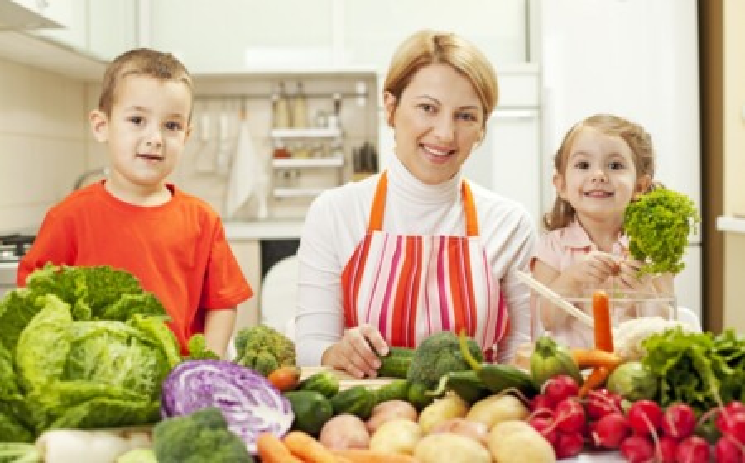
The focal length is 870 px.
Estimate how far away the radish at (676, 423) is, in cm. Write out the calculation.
Endpoints: (678, 403), (678, 439)
True size ≈ 3.6 cm
Size in the image = 439 − 403 = 36 px
Distance from the camera = focal length × true size ÷ size in the image = 870 × 3.6 ÷ 36 = 87.0 cm
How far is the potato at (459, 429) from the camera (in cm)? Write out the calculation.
Endpoints: (430, 431), (486, 442)
True size ≈ 6.0 cm
Size in the image = √((486 − 430)² + (442 − 431)²) = 57 px
Distance from the camera = focal length × true size ÷ size in the image = 870 × 6.0 ÷ 57 = 91.6 cm
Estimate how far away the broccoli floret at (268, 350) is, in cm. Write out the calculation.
Endpoints: (235, 349), (295, 349)
True size ≈ 9.3 cm
Size in the image = 295 − 235 = 60 px
Distance from the camera = focal length × true size ÷ size in the image = 870 × 9.3 ÷ 60 = 134.9 cm
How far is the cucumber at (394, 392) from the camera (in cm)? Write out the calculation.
Endpoints: (375, 392), (408, 388)
True size ≈ 4.3 cm
Size in the image = √((408 − 375)² + (392 − 388)²) = 33 px
Distance from the camera = focal length × true size ÷ size in the image = 870 × 4.3 ÷ 33 = 113.4 cm
